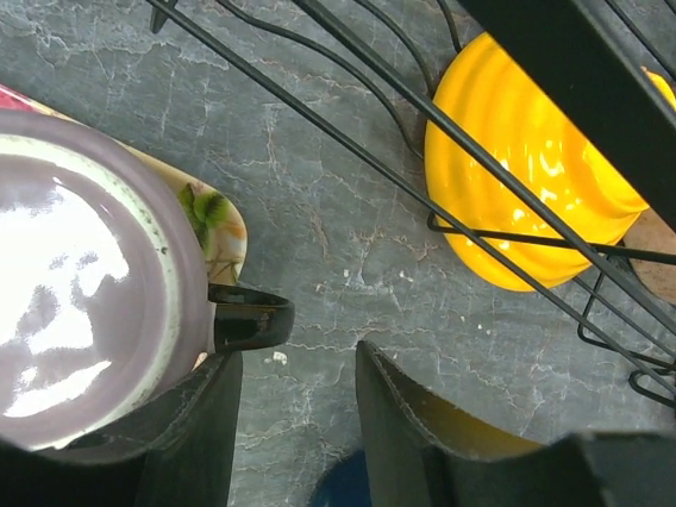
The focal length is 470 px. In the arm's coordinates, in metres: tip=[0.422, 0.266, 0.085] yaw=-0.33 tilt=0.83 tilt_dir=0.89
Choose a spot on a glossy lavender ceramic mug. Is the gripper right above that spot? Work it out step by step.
Glossy lavender ceramic mug: pixel (73, 306)
Going straight down, the gripper lands at: (248, 319)
Error right in the picture ≈ -0.063 m
Error up in the picture ≈ 0.021 m
Picture right, in the arm's axes = (cos(yaw), sin(yaw)) = (cos(-0.33), sin(-0.33)) = (0.946, -0.324)
Picture up, in the arm's axes = (-sin(yaw), cos(yaw)) = (0.324, 0.946)
Move = error right * picture right + error up * picture up = -0.063 * (0.946, -0.324) + 0.021 * (0.324, 0.946) = (-0.053, 0.040) m
New position = tip + move = (0.422, 0.266) + (-0.053, 0.040) = (0.369, 0.306) m
Length of the move = sqrt((-0.053)^2 + 0.040^2) = 0.066 m
Lined up (within 0.02 m)? 0.066 >= 0.02, so no
